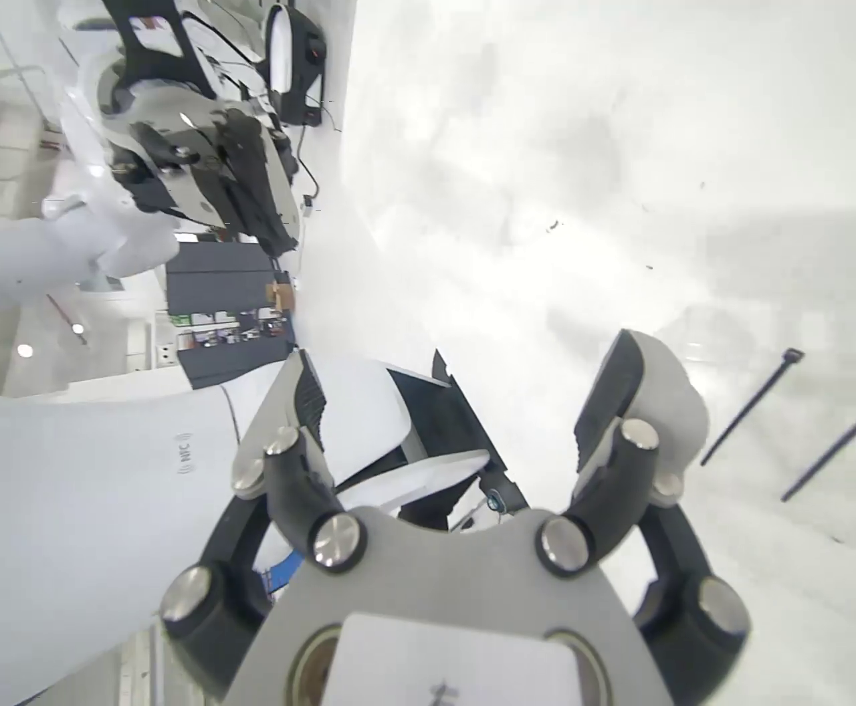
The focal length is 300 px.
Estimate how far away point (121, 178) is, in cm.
14.9
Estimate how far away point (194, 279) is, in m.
3.936
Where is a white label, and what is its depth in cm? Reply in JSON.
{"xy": [388, 660], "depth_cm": 4.7}
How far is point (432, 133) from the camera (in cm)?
32.4
